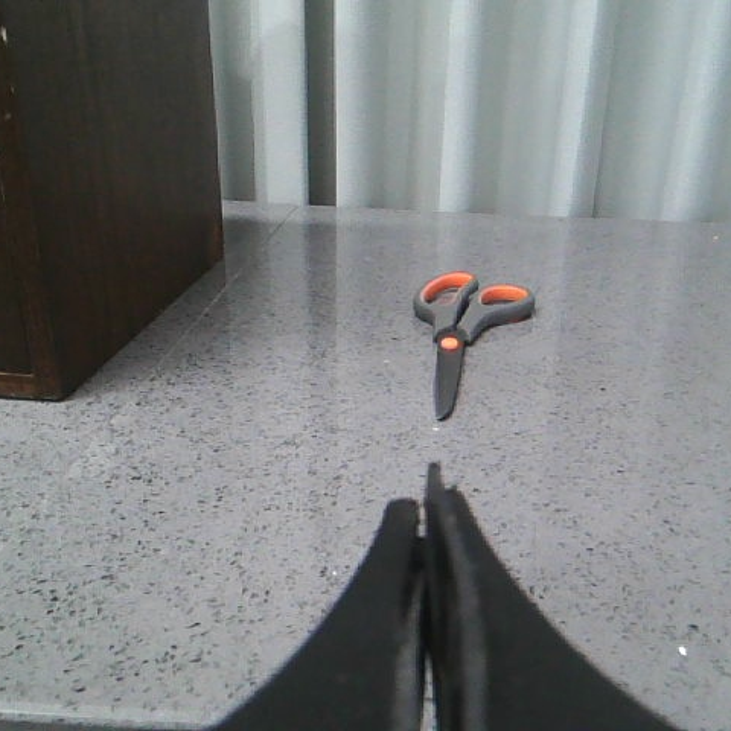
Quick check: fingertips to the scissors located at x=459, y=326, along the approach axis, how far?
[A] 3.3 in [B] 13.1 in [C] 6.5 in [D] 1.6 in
B

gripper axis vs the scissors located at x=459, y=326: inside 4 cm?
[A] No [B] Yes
A

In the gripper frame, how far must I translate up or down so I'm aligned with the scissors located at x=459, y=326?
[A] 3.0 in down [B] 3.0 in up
A

